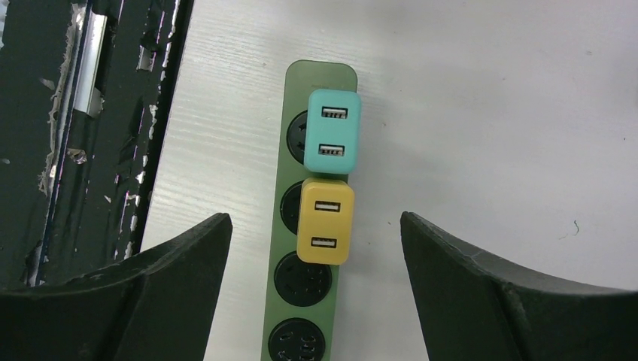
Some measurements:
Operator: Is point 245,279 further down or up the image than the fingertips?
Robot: Down.
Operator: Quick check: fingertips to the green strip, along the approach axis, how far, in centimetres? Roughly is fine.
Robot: 10 cm.
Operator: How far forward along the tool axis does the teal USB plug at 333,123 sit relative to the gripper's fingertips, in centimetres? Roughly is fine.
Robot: 4 cm.
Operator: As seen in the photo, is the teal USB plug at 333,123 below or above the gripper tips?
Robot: Above.
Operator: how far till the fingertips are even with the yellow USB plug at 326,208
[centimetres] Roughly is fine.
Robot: 1 cm.
